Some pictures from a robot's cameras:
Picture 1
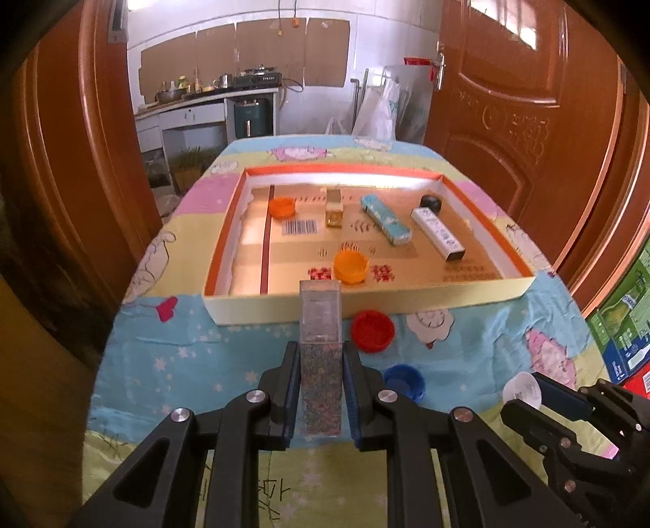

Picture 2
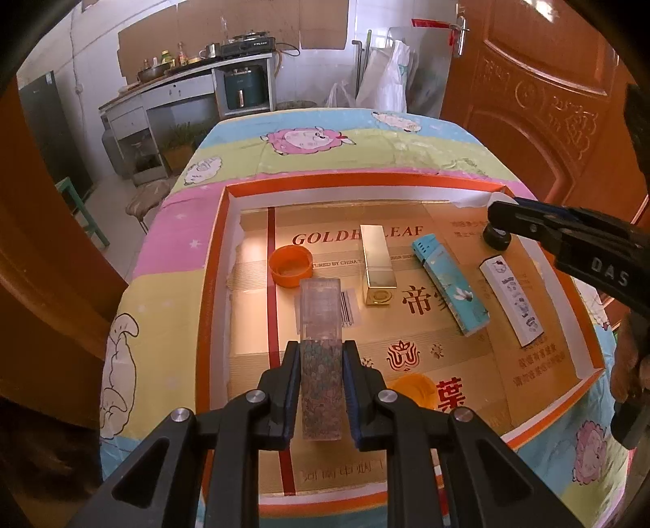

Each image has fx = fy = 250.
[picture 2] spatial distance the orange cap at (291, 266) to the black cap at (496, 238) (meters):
0.188
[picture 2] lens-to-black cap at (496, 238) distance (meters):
0.190
